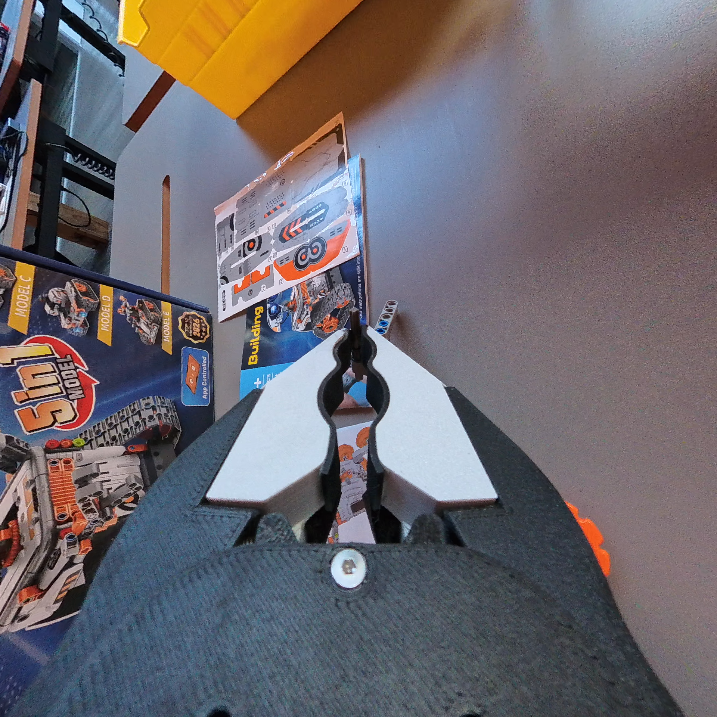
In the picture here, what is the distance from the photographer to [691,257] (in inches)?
4.85

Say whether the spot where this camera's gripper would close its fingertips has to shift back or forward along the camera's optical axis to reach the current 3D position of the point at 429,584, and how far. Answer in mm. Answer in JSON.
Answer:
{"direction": "back", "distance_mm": 105}

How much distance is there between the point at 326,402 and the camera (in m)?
0.097

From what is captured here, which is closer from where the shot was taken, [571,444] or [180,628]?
[180,628]

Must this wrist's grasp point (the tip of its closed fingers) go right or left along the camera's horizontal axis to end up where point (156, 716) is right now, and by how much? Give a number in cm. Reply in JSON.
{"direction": "left", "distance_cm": 2.4}

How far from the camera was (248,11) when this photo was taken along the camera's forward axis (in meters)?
0.241

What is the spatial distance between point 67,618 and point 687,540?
30.5 cm

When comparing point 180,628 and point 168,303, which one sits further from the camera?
point 168,303

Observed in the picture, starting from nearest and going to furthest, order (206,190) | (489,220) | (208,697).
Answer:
(208,697) → (489,220) → (206,190)

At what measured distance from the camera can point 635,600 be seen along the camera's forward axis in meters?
0.119

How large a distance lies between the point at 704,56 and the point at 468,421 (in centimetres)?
19.4

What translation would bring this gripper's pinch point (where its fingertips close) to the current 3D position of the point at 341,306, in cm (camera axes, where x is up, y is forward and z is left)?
(2.3, 6.2, 1.2)

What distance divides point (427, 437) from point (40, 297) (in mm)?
258

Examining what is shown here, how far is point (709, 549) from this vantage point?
110mm

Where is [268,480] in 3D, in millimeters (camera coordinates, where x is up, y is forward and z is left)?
(-28, 68, 20)

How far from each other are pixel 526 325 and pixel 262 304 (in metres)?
0.202

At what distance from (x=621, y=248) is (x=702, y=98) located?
0.067m

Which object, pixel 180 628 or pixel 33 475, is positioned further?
pixel 33 475

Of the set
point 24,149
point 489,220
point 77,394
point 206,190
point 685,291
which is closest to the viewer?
point 685,291

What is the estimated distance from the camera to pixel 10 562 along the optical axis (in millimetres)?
158

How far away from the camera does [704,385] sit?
0.383 ft

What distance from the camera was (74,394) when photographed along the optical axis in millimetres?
196

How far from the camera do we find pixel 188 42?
0.255 m

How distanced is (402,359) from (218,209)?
12.39 inches

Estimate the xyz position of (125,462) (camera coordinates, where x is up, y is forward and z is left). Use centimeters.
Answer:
(-7.2, 21.0, 16.3)

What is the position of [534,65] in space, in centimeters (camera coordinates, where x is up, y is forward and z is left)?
(16.3, 16.7, -9.8)

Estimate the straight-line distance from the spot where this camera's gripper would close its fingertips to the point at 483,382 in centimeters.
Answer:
7.3
